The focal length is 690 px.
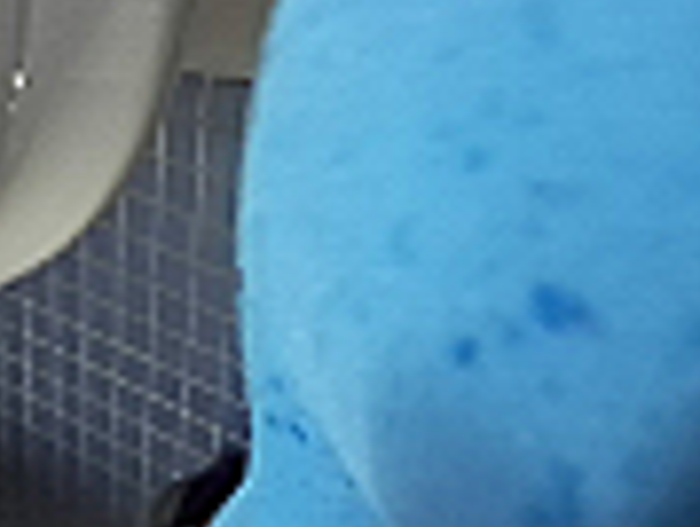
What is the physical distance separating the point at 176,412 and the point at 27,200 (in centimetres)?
66.4

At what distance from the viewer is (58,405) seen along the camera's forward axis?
0.961 meters

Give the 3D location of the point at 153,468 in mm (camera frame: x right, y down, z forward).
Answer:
(-259, 269, 918)

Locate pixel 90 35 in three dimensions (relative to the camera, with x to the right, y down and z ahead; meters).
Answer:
(-0.081, -0.071, 0.210)

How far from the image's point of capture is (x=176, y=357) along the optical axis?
0.817 meters

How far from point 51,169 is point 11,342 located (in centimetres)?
82.8

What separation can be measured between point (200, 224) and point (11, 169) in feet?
1.659

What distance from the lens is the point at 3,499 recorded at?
1090 millimetres

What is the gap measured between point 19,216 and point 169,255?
0.535 m

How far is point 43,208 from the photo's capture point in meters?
0.236

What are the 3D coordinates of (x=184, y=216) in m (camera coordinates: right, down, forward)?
(-0.176, -0.051, 0.730)

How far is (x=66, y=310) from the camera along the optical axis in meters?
0.881

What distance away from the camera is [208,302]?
2.495 ft

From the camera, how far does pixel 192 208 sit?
2.360 ft

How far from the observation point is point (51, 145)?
222 mm

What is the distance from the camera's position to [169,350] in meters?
0.819
